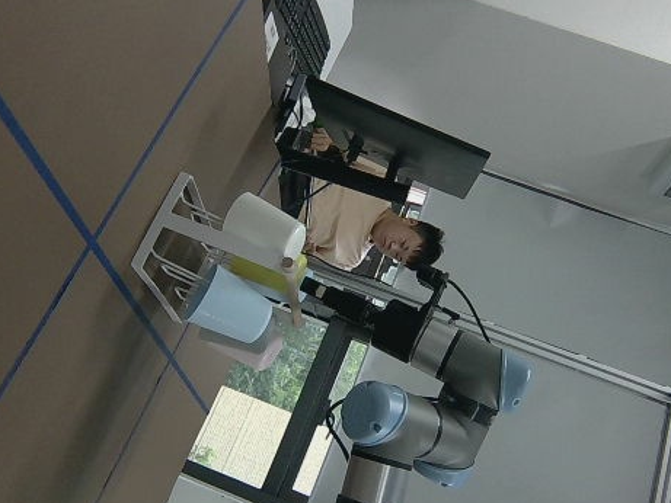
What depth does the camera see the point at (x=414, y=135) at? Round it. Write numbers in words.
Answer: One hundred ten centimetres.
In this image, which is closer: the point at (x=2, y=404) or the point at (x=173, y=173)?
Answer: The point at (x=2, y=404).
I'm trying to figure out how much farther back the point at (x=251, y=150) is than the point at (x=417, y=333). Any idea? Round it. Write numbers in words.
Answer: Nineteen centimetres.
